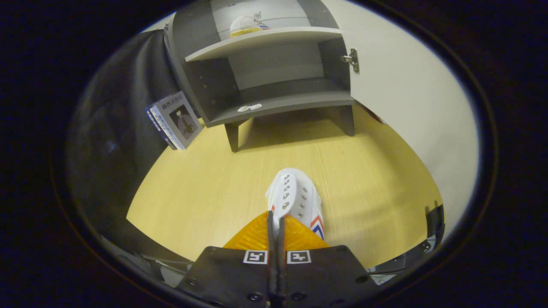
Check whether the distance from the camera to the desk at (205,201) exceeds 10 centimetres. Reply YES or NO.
YES

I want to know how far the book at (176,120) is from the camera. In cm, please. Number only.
42.2

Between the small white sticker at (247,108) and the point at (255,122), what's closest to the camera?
small white sticker at (247,108)

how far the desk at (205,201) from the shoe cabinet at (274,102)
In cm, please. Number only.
30.6

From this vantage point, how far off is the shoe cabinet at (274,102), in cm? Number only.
28.4

